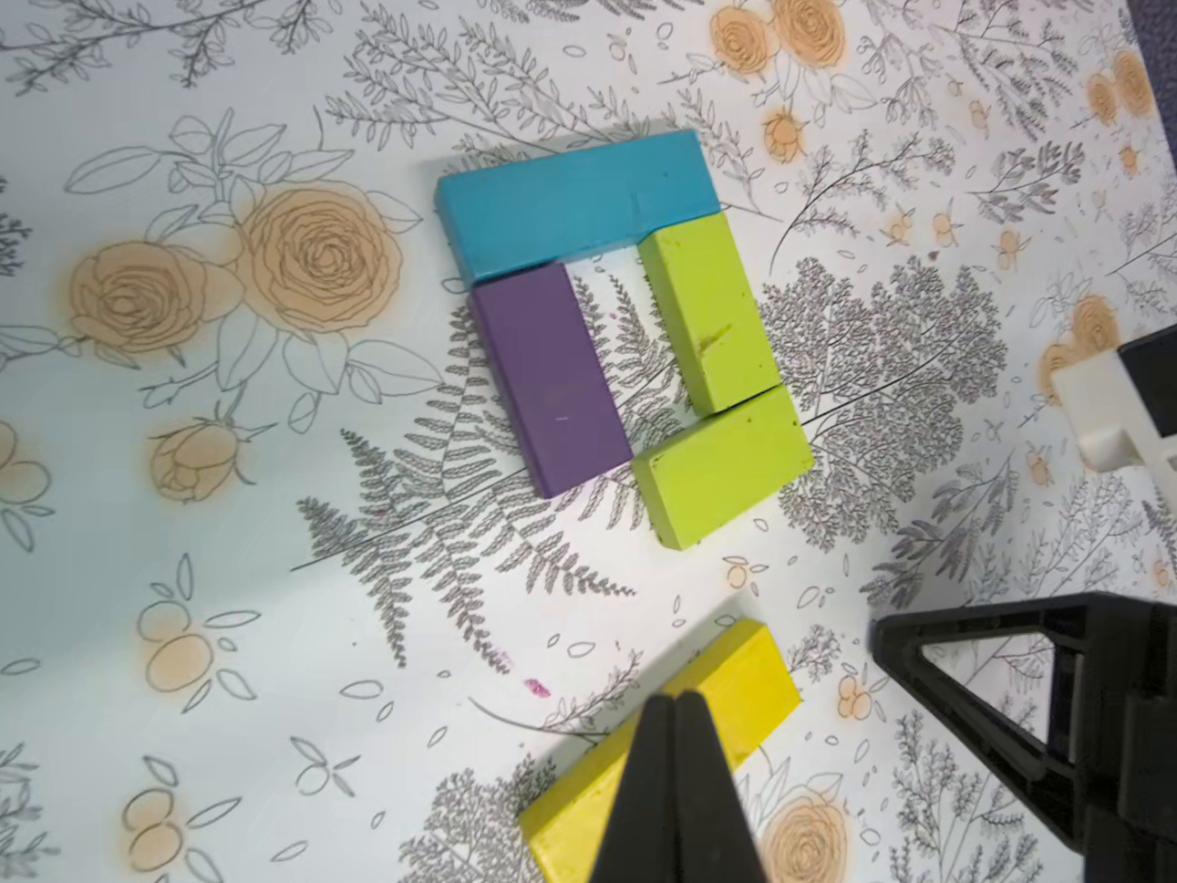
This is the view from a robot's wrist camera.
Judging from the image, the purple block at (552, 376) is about six centimetres long.
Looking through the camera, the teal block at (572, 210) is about nineteen centimetres away.
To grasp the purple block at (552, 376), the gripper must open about three centimetres.
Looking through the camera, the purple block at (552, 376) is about eighteen centimetres away.
